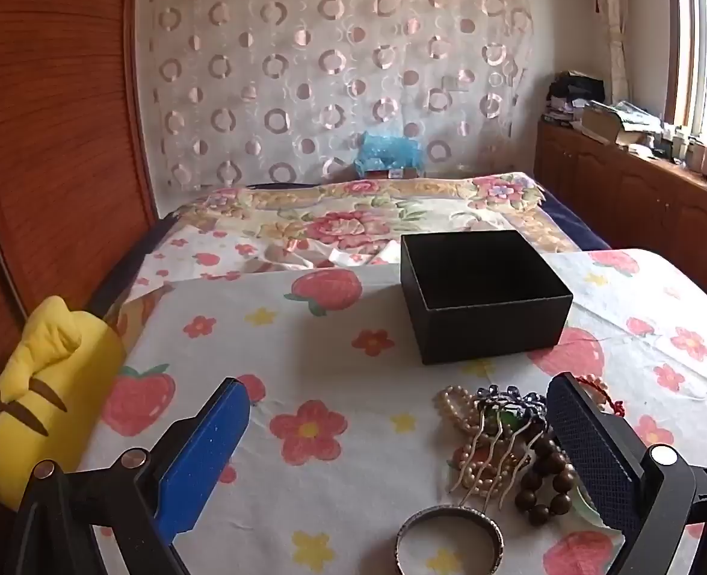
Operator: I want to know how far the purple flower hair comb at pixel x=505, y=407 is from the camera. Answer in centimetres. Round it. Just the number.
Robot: 23
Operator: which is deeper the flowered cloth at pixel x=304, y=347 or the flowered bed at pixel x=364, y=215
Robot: flowered bed
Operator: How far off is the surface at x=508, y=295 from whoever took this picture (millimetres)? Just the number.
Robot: 356
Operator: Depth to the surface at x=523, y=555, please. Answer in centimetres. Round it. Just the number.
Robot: 15
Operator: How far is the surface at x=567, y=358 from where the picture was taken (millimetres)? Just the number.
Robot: 281
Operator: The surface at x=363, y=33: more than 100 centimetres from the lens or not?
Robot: Yes
